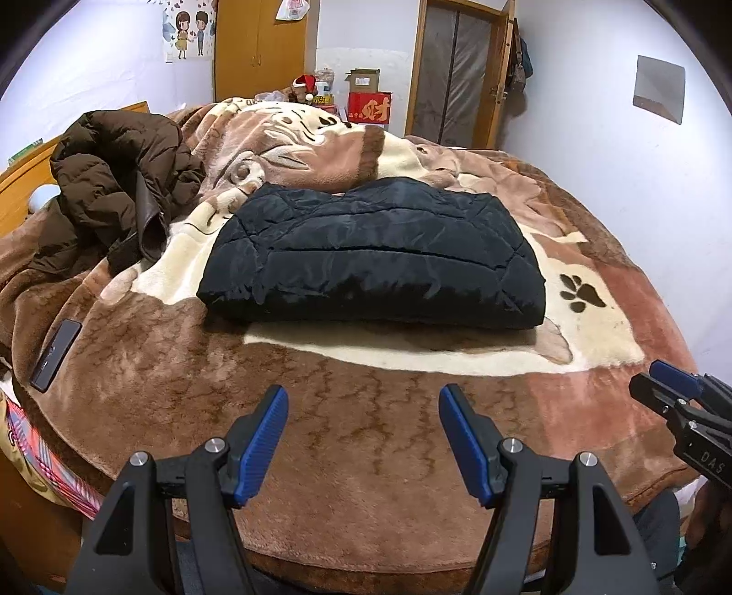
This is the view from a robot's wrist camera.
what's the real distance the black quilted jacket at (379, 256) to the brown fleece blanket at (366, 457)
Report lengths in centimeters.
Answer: 22.3
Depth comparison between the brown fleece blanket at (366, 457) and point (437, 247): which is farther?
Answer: point (437, 247)
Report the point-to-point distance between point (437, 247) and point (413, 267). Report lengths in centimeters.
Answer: 4.4
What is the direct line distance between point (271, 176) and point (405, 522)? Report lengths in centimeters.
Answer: 74.8
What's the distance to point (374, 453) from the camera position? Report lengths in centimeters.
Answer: 25.8
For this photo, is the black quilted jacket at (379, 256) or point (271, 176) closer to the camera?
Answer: black quilted jacket at (379, 256)
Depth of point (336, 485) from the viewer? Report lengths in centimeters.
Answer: 22.7
